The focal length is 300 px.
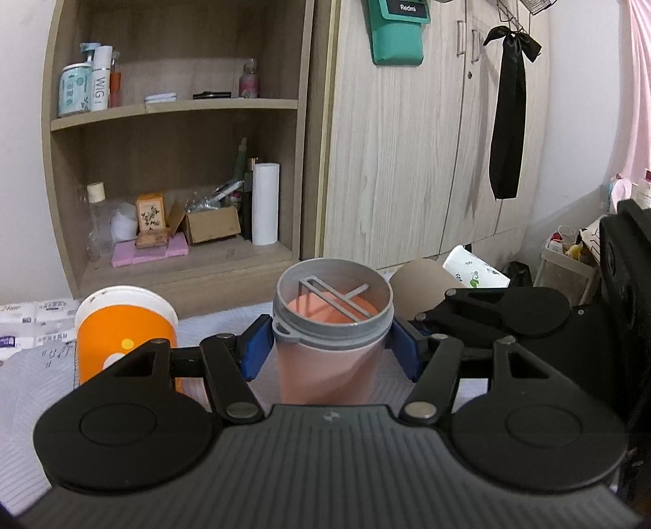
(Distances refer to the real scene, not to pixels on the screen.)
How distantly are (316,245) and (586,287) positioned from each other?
922 millimetres

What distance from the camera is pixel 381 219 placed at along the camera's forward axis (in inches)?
25.22

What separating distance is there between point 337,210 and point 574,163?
1158 millimetres

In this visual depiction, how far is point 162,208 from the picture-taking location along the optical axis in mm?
610

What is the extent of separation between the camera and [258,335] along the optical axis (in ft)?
0.383

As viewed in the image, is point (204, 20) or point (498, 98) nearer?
point (204, 20)

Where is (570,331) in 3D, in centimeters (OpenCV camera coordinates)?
(11.9, 4.0, 11.1)

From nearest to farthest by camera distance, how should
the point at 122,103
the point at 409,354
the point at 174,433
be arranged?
the point at 174,433 → the point at 409,354 → the point at 122,103

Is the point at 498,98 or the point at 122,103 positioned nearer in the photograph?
the point at 122,103

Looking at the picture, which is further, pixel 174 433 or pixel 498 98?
pixel 498 98

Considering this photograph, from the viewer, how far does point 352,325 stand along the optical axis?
11.7 centimetres

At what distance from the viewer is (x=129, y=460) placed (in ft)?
0.121

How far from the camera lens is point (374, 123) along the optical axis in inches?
21.15

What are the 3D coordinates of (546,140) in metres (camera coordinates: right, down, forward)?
(0.976, -0.500, 1.042)

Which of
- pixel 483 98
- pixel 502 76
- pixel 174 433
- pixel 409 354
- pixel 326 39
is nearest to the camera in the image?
pixel 174 433

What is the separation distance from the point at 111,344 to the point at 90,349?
17mm

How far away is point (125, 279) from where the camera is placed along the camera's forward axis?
476 mm

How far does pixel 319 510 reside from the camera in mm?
34

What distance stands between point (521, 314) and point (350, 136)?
0.461 meters

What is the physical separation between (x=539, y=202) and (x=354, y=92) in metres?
1.132

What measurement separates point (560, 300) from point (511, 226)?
1.140 metres

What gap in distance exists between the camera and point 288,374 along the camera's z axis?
135mm

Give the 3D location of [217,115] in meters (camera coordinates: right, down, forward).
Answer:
(-0.279, -0.338, 0.667)
